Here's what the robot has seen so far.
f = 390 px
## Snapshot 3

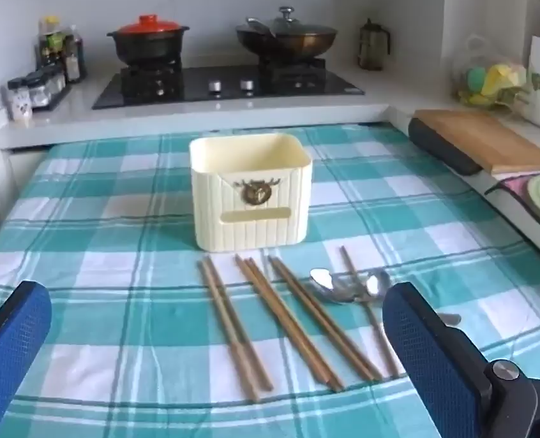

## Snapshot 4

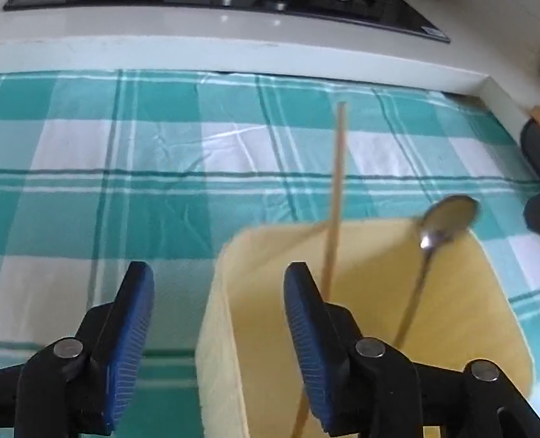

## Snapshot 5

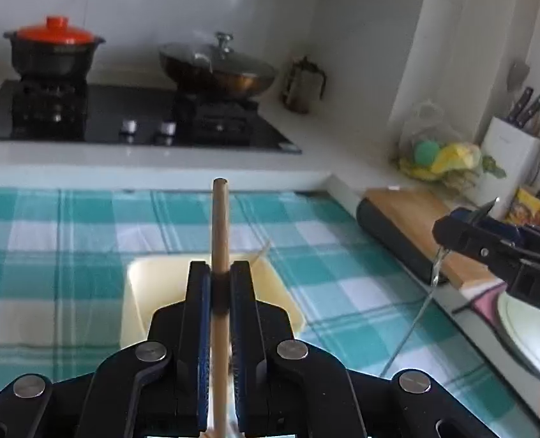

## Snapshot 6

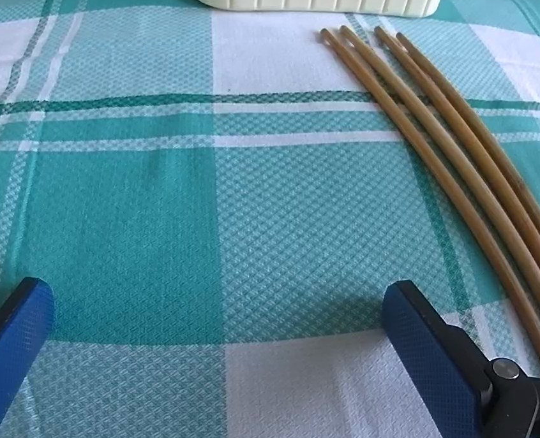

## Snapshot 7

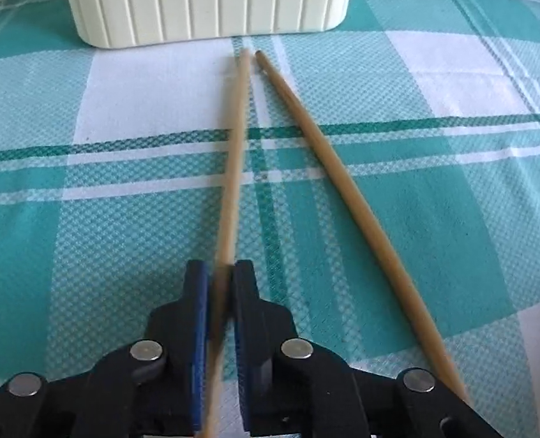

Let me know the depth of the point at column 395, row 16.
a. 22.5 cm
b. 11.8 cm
a
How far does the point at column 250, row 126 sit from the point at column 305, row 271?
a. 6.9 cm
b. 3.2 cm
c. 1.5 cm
a
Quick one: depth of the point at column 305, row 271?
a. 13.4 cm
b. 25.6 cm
a
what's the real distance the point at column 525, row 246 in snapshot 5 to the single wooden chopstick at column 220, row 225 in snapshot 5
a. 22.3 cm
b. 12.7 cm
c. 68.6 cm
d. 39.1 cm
a
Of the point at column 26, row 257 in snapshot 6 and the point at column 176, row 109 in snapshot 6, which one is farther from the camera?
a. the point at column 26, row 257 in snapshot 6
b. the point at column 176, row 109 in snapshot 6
b
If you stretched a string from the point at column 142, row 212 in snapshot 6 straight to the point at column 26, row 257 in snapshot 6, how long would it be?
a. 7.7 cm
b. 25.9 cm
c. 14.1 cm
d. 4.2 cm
d
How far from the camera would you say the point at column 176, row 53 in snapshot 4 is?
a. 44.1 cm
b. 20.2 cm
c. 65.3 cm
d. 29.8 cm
a
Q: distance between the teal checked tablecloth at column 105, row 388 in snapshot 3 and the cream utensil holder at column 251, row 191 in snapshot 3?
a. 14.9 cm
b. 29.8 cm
b
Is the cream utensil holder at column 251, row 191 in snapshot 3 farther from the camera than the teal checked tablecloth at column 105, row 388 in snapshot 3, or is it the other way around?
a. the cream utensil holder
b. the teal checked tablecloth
a
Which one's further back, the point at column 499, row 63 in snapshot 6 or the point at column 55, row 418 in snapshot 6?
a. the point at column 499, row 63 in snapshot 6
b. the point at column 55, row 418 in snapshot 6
a
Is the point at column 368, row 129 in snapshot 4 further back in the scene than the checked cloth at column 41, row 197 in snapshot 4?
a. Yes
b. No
a
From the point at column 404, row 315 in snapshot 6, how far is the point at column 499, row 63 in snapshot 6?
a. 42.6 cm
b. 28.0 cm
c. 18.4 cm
c
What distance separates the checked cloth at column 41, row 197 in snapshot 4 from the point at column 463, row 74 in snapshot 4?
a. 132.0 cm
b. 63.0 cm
b
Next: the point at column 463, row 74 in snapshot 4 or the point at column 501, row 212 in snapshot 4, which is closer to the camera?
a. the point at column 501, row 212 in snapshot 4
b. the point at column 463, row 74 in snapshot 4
a
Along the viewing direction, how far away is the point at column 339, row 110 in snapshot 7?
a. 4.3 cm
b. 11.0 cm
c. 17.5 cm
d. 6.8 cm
c
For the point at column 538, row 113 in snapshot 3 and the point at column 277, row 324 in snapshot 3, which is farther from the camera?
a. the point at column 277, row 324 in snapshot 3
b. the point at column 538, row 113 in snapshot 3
b
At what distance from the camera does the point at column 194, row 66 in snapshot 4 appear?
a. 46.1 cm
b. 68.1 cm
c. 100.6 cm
a
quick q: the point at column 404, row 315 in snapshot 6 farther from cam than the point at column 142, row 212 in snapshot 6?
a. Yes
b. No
b
